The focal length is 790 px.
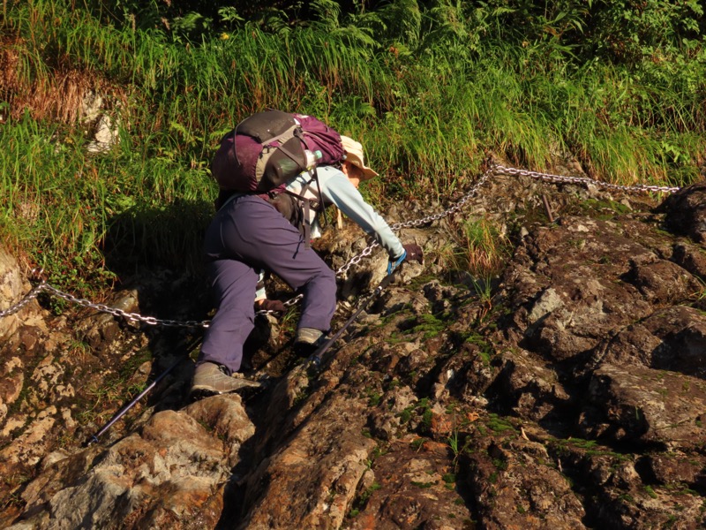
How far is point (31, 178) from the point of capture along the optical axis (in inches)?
268

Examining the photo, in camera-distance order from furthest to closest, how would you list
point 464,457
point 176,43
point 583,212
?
1. point 176,43
2. point 583,212
3. point 464,457

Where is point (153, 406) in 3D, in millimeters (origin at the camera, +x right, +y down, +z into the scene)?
(-1459, 1034, 5762)

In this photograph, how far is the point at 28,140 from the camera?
7.11m

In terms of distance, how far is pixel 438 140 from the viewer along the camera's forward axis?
7.72 meters

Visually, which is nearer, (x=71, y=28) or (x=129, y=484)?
(x=129, y=484)

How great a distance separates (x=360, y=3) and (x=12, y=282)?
5166 millimetres

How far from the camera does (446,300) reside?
5.62 metres

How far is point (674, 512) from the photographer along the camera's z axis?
325 cm

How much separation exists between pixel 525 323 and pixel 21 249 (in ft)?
13.5

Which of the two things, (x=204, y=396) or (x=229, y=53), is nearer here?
(x=204, y=396)

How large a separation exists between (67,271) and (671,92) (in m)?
6.68

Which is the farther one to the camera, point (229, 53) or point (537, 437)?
point (229, 53)

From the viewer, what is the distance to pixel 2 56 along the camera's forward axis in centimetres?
756

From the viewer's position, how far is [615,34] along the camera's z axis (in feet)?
29.9

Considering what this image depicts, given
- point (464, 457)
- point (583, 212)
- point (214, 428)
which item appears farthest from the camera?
point (583, 212)

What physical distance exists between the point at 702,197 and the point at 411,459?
385cm

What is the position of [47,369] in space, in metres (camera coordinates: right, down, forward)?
(-2.31, 0.79, 5.95)

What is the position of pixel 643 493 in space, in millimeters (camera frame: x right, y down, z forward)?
(1248, 979, 3389)

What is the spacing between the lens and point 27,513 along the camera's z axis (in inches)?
179

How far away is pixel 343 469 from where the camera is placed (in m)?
3.79

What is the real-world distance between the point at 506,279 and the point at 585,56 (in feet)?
16.2

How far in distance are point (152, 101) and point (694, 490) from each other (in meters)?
6.39
